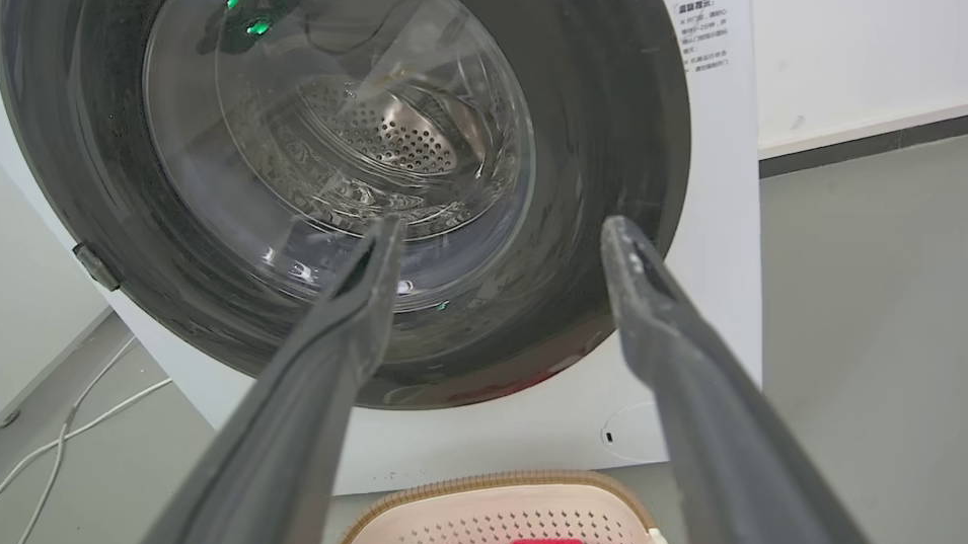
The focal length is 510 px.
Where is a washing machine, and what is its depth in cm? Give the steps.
Location: (270, 44)
Edges: (6, 169), (756, 169)
Size in the image = 756 − 6 = 750 px
Actual size ≈ 60.6 cm
Distance from the camera = focal length × actual size / size in the image = 510 × 60.6 / 750 = 41.2 cm
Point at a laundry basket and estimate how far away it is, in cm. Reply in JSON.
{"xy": [450, 522], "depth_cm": 51.1}
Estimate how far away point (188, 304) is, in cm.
44.7
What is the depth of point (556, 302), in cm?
39.8
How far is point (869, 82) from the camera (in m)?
0.88
